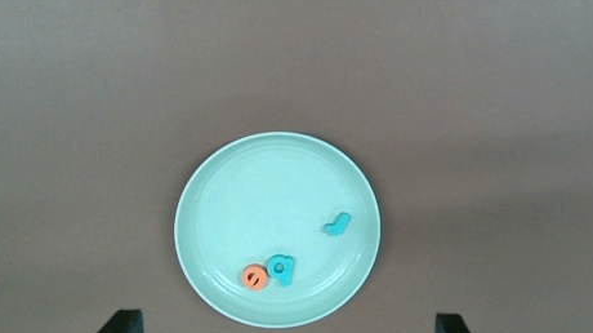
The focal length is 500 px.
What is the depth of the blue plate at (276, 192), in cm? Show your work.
True span ≈ 20.0 cm
Opposite edges: (174, 229), (379, 229)
Span in pixels = 379 - 174 = 205 px
Depth = focal length × true span / span in pixels = 500 × 20.0 / 205 = 48.8 cm
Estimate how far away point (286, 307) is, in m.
0.51
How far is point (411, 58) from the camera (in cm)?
49.3
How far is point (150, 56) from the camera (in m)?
0.47
